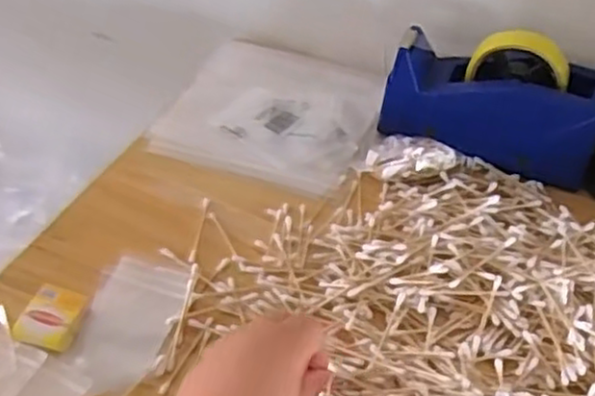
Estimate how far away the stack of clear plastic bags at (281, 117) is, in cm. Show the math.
Edges: (183, 92), (372, 142)
Physical size: about 19.9 cm
Size in pixels = sqrt((372 - 183)^2 + (142 - 92)^2) = 196 px
Focal length: about 710 px
Depth = focal length * physical size / size in pixels = 710 * 19.9 / 196 = 72.1 cm
